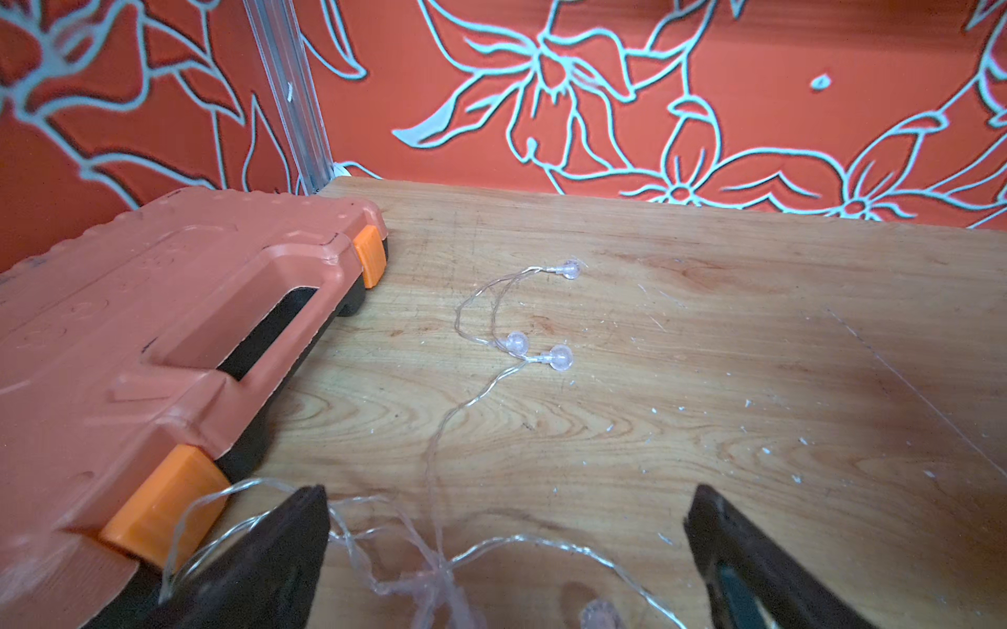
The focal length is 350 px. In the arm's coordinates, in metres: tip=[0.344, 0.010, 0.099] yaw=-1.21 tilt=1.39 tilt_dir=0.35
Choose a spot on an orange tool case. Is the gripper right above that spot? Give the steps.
Orange tool case: pixel (165, 317)
Where the gripper would land: (502, 610)
Gap right in the picture ≈ -0.184 m
Gap up in the picture ≈ 0.102 m
Picture right, in the arm's axes = (cos(yaw), sin(yaw)) = (cos(-1.21), sin(-1.21)) = (0.353, -0.936)
Picture up, in the arm's axes = (-sin(yaw), cos(yaw)) = (0.936, 0.353)
Move = gap right × picture right + gap up × picture up = -0.184 × (0.353, -0.936) + 0.102 × (0.936, 0.353) = (0.031, 0.208) m
Goal = tip + move = (0.344, 0.010) + (0.031, 0.208) = (0.375, 0.218) m
Distance to move = √(0.031² + 0.208²) = 0.210 m
Lined up (within 0.02 m)? 0.210 ≥ 0.02, so no
